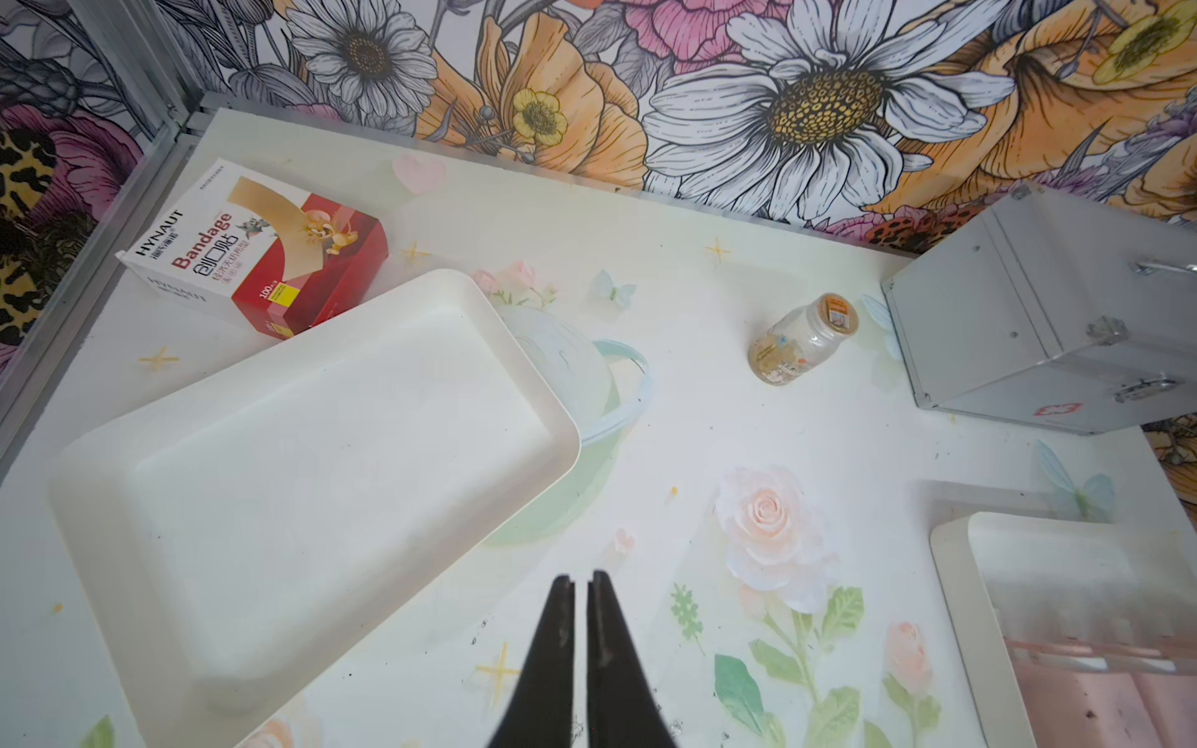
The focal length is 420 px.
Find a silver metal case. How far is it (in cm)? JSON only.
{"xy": [1048, 310], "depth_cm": 35.9}
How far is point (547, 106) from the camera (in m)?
0.442
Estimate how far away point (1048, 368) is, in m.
0.367
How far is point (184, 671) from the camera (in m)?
0.240
